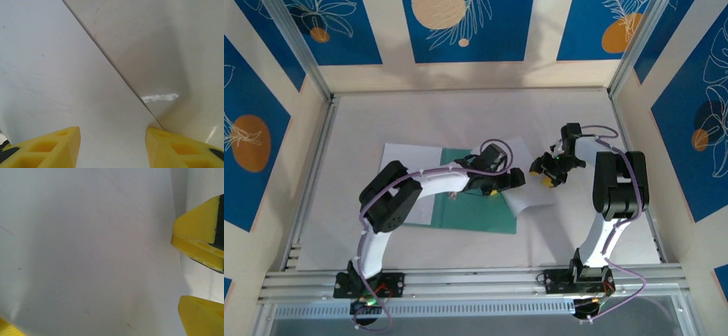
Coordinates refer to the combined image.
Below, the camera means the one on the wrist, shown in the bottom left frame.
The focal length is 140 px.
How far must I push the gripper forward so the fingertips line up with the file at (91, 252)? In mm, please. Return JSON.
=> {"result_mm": 25}
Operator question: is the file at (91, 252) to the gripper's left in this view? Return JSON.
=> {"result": true}
